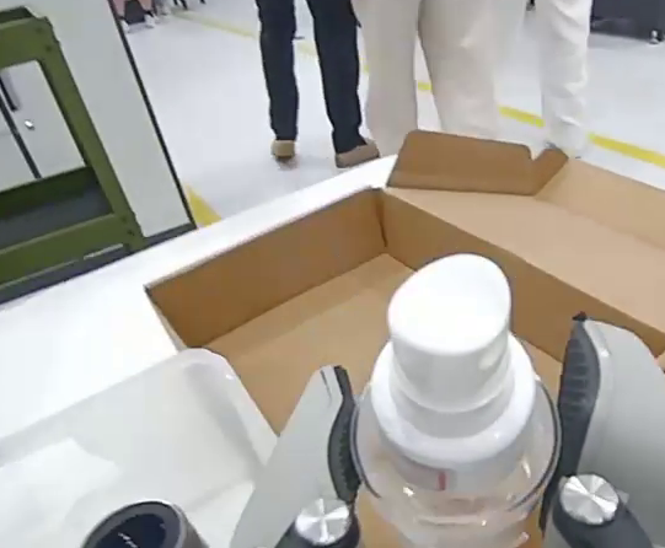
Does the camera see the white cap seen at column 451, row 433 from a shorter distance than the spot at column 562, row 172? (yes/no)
yes
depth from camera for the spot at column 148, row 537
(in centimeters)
The spot at column 148, row 537 sits about 29.4 cm away.
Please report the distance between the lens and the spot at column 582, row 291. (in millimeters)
Close to 349 mm.
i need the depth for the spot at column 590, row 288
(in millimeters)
Approximately 354 mm.
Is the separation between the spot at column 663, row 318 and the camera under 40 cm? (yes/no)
yes
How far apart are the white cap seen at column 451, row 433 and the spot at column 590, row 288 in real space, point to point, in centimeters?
I'd say 30.2 cm.
